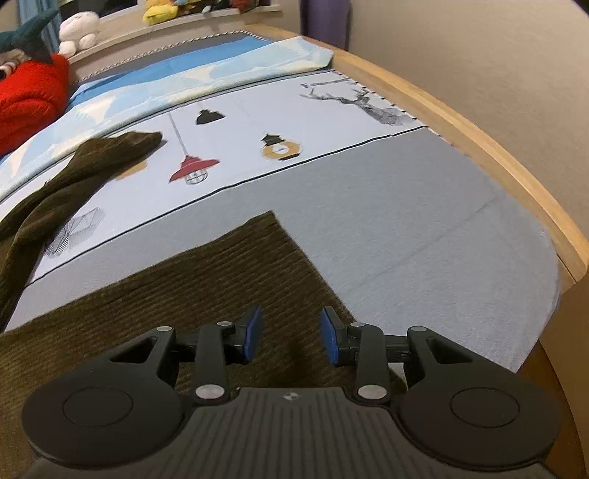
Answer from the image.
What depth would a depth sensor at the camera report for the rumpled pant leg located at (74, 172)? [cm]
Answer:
33 cm.
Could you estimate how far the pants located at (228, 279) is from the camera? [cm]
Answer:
26 cm.
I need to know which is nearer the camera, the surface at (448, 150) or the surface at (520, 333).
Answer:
The surface at (520, 333).
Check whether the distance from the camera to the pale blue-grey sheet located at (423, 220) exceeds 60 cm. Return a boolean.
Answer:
False
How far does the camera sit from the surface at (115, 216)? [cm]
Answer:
32 cm.
